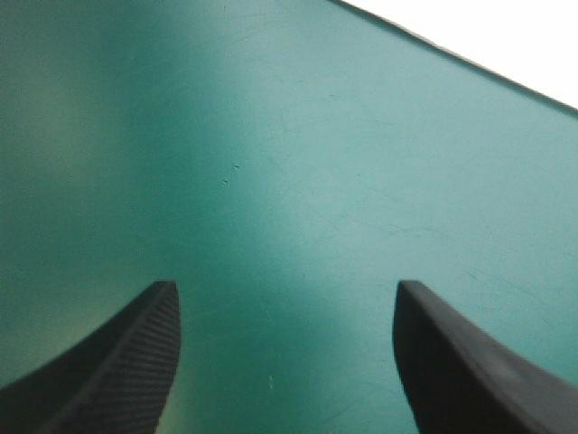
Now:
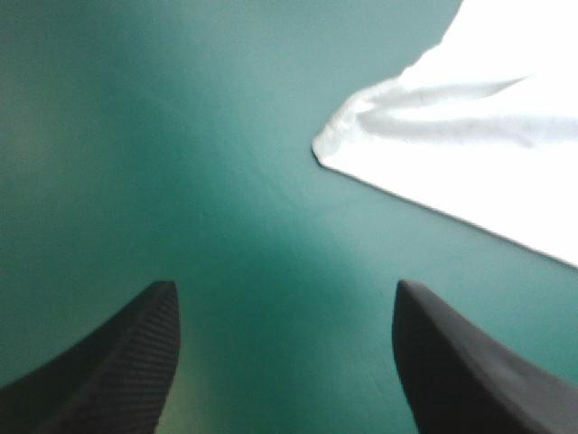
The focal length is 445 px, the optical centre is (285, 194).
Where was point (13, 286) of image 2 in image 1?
[90, 33]
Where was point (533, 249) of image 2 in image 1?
[439, 49]
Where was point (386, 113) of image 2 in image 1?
out of view
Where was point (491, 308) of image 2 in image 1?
[406, 81]
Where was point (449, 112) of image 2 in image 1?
out of view
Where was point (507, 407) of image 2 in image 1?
on the gripper
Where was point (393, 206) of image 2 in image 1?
[349, 14]
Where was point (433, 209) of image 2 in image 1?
[376, 18]
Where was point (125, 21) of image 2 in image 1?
out of view
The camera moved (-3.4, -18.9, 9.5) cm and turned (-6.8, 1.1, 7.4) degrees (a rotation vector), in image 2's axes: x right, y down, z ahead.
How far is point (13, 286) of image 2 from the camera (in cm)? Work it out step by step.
Match in image 1: (90, 33)
Lens distortion: small
With the camera's turn undone = (90, 33) rotated by (6.8, -1.1, -7.4) degrees = (46, -2)
Shift in y = -2 - 286 = -288 px
Pixels from centre = -2 - 194 = -196 px
Depth = (focal length * move down - pixels from centre * move ahead) / shift = (445 * (-18.9) - (-196) * 9.5) / (-288) = (-8410.5 - (-1862)) / (-288) = -6548.5 / (-288) = 22.7 cm
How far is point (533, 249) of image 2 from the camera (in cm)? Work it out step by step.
Match in image 1: (439, 49)
Lens distortion: small
With the camera's turn undone = (439, 49) rotated by (6.8, -1.1, -7.4) degrees = (413, -30)
Shift in y = -30 - 249 = -279 px
Pixels from centre = -30 - 194 = -224 px
Depth = (focal length * move down - pixels from centre * move ahead) / shift = (445 * (-18.9) - (-224) * 9.5) / (-279) = (-8410.5 - (-2128)) / (-279) = -6282.5 / (-279) = 22.5 cm
